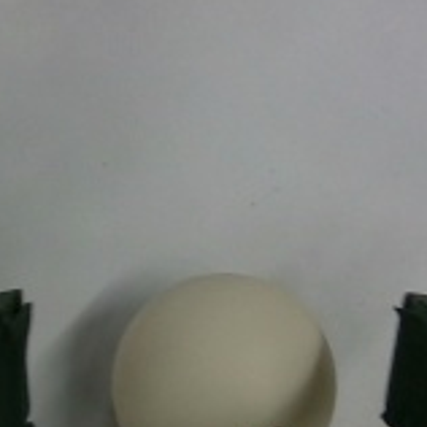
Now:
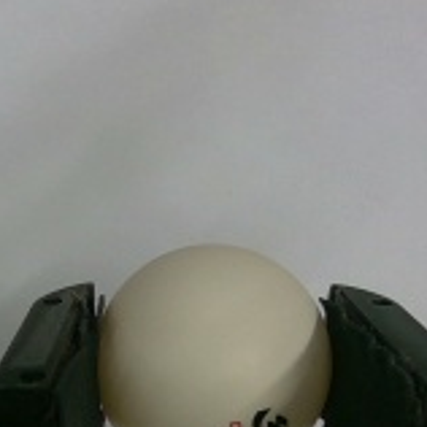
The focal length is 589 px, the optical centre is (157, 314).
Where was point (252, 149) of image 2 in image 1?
[136, 100]
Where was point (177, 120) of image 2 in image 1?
[20, 62]
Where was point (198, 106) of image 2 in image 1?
[52, 40]
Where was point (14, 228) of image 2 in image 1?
out of view
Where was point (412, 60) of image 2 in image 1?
out of view
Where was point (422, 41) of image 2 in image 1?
out of view
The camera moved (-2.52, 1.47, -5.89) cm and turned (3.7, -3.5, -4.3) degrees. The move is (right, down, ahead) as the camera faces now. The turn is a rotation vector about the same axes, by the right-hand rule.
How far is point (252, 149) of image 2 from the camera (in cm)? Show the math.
In image 1: (136, 100)
Lens distortion: small
Corrected for the turn = (136, 100) rotated by (-3.7, 3.5, 4.3) degrees = (186, 142)
Shift in x = 186 - 252 = -66 px
Pixels from centre = 186 - 157 = 29 px
Depth = (focal length · move right - pixels from centre · move ahead) / shift = (589 · (-2.52) - 29 · (-5.89)) / (-66) = (-1484.28 - (-170.81)) / (-66) = -1313.47 / (-66) = 19.9 cm
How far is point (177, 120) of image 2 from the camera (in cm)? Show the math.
In image 1: (20, 62)
Lens distortion: small
Corrected for the turn = (20, 62) rotated by (-3.7, 3.5, 4.3) degrees = (77, 101)
Shift in x = 77 - 177 = -100 px
Pixels from centre = 77 - 157 = -80 px
Depth = (focal length · move right - pixels from centre · move ahead) / shift = (589 · (-2.52) - (-80) · (-5.89)) / (-100) = (-1484.28 - 471.2) / (-100) = -1955.48 / (-100) = 19.6 cm
